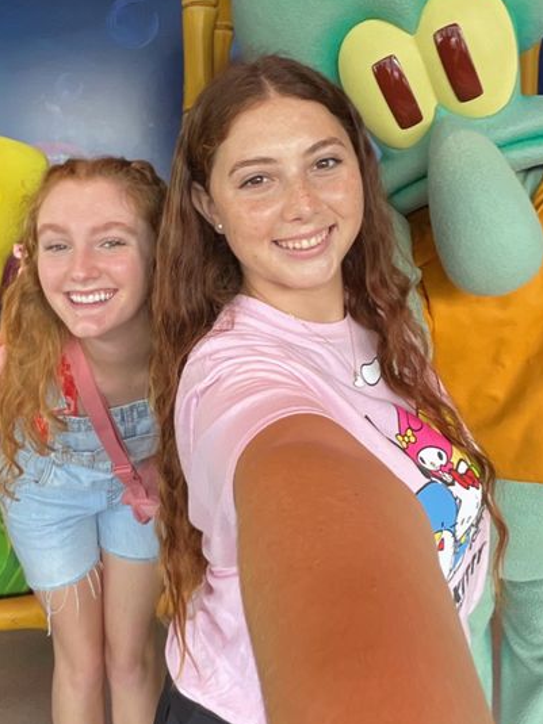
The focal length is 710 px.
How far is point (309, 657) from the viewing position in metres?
0.35

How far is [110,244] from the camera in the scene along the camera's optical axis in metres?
0.98

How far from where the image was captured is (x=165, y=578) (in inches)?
34.4

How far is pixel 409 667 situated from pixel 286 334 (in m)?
0.46

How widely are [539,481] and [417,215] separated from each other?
16.2 inches

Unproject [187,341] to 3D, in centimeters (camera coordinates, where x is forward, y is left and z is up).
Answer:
(86, 10, 3)

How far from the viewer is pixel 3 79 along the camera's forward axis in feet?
4.11

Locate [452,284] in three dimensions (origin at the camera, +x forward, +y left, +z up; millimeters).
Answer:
(979, -247, 108)

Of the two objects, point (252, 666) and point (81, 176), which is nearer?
point (252, 666)

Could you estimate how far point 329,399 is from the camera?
0.71m

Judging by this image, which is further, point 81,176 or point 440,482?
point 81,176

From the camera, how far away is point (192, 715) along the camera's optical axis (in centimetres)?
83

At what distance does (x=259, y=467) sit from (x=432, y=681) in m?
0.19

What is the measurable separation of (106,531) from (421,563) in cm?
87

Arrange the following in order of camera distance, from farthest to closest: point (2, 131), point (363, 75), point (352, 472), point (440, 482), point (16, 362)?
point (2, 131) → point (16, 362) → point (363, 75) → point (440, 482) → point (352, 472)

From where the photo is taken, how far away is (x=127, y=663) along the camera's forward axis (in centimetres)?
124

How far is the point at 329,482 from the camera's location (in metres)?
0.46

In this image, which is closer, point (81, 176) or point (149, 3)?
point (81, 176)

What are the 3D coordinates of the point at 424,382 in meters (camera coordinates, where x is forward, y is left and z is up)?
(0.84, -0.18, -0.02)

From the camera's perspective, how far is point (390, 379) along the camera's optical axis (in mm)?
829

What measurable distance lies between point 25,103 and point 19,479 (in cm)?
69

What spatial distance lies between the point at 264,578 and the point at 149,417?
691 millimetres

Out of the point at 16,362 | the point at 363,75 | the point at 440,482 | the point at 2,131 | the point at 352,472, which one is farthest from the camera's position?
the point at 2,131
